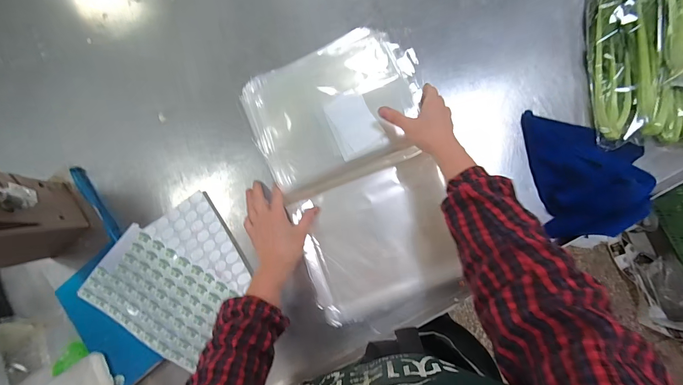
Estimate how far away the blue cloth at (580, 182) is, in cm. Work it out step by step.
Opposite edges: (532, 178), (655, 178)
Physical size: about 18.2 cm
Size in pixels = 655 - 532 = 123 px
Focal length: about 320 px
Distance from the camera = focal length * physical size / size in pixels = 320 * 18.2 / 123 = 47.3 cm
